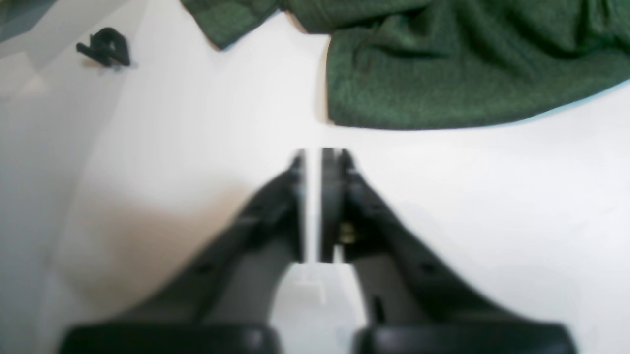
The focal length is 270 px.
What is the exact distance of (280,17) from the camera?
0.728 ft

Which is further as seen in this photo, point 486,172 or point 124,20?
point 124,20

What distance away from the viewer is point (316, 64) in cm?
20.8

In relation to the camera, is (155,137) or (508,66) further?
(155,137)

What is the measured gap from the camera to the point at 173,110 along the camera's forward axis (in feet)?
0.79

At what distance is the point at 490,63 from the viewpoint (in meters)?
0.18

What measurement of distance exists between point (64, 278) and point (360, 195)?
0.31 metres

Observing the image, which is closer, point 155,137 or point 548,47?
point 548,47

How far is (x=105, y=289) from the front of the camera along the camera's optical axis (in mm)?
237

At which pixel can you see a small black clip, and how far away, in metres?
[106,47], 0.251 metres

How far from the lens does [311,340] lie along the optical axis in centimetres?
19.1

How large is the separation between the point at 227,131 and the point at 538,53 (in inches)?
8.99

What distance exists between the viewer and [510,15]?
0.17 metres

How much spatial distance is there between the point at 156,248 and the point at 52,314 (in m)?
0.13

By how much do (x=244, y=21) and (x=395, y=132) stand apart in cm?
15.9

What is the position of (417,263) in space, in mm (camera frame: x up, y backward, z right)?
(-19, -62, 23)

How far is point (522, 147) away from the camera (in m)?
0.17

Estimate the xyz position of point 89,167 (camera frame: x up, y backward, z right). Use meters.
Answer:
(0.012, -0.255, -0.222)
